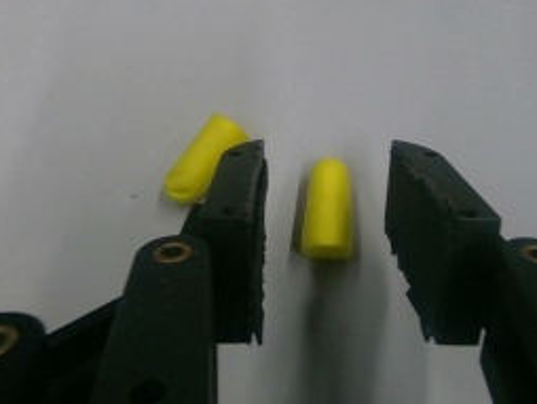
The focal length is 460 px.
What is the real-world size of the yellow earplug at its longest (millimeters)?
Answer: 25 millimetres
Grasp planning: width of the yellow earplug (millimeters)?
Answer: 11 millimetres
